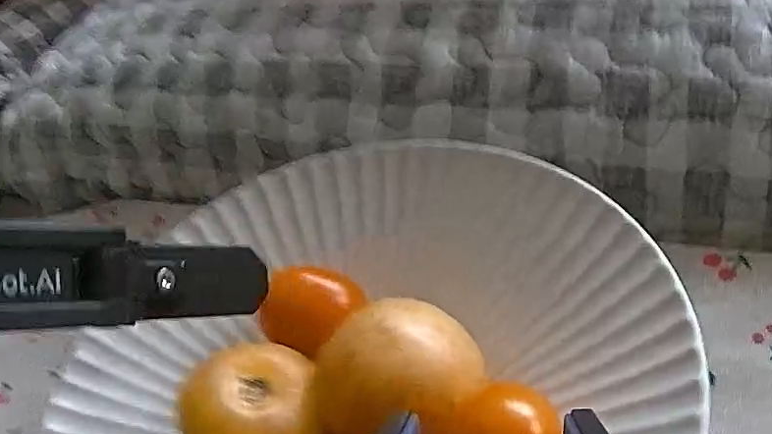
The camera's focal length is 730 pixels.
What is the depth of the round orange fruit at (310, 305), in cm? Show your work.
Physical size: about 2.8 cm
Endpoints: (292, 348), (327, 269)
Size in pixels = sqrt((327 - 292)^2 + (348 - 269)^2) = 86 px
Depth = focal length * physical size / size in pixels = 730 * 2.8 / 86 = 23.8 cm
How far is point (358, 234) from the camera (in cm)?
26.3
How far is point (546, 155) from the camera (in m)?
0.269
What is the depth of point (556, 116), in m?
0.265
